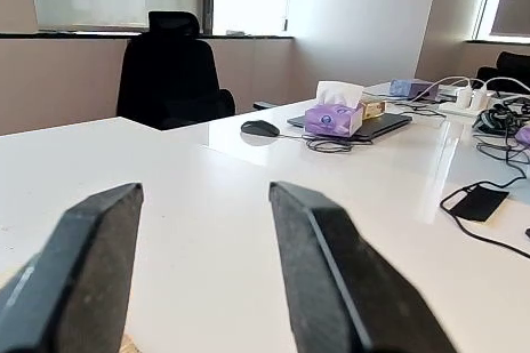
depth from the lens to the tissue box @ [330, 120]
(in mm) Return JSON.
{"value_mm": 828}
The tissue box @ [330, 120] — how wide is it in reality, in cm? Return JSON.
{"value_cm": 7.6}
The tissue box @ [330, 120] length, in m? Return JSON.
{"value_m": 0.135}
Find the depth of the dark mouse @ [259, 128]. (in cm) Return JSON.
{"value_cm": 87.7}
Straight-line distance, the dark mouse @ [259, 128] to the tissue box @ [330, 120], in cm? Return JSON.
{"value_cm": 17.1}
